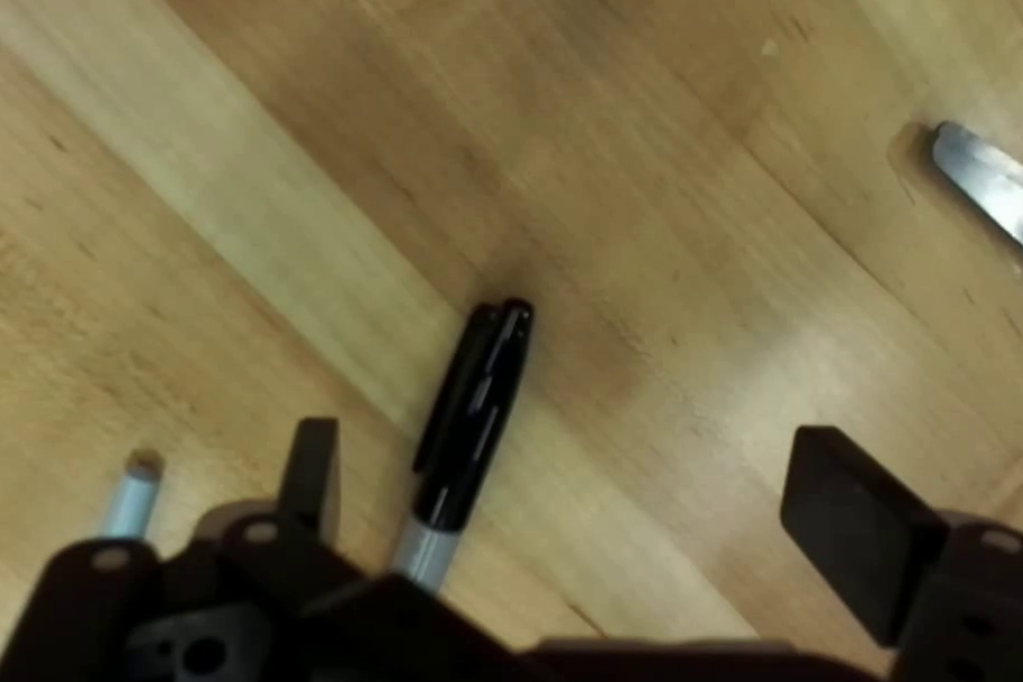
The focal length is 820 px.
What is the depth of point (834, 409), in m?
0.20
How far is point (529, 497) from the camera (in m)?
0.19
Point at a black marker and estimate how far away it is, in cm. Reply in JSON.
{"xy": [459, 438], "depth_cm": 16.9}
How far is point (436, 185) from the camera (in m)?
0.17
